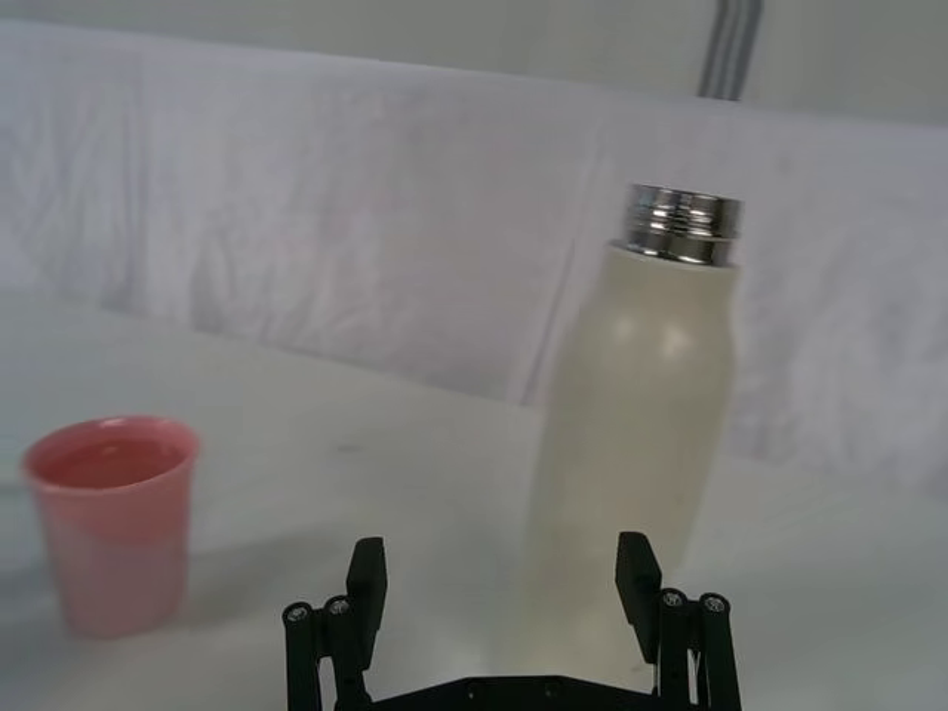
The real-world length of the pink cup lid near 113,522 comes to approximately 10cm.
